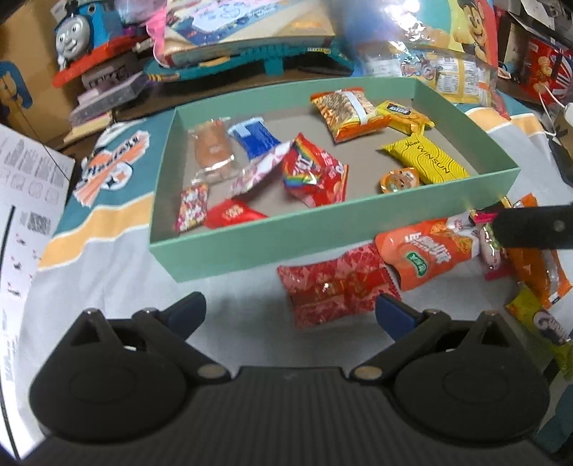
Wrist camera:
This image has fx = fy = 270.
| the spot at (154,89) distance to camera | 0.504 m. |
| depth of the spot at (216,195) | 0.280 m. |
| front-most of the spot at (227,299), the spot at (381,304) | The spot at (381,304). |
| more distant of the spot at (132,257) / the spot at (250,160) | The spot at (250,160). |
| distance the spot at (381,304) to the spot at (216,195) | 0.212 m. |
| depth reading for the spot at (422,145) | 0.280 m. |
